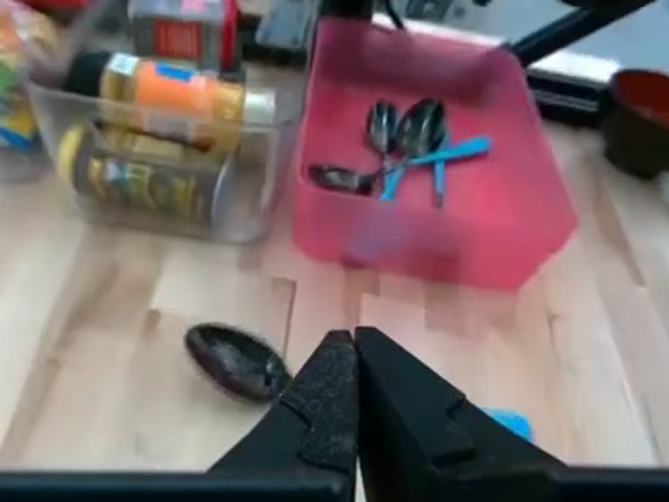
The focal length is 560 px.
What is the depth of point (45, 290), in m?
0.339
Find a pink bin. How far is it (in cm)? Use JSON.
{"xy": [478, 242], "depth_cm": 35.9}
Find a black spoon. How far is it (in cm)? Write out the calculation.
Pixel: (233, 354)
Opposite edges: (214, 382), (258, 338)
Size in the image = sqrt((258 - 214)^2 + (382 - 338)^2) = 62 px
Physical size: about 3.6 cm
Distance from the camera = focal length * physical size / size in the image = 560 * 3.6 / 62 = 32.5 cm
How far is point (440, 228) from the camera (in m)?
0.352
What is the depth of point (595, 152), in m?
0.544
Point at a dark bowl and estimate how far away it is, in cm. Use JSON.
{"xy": [666, 126], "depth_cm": 47.1}
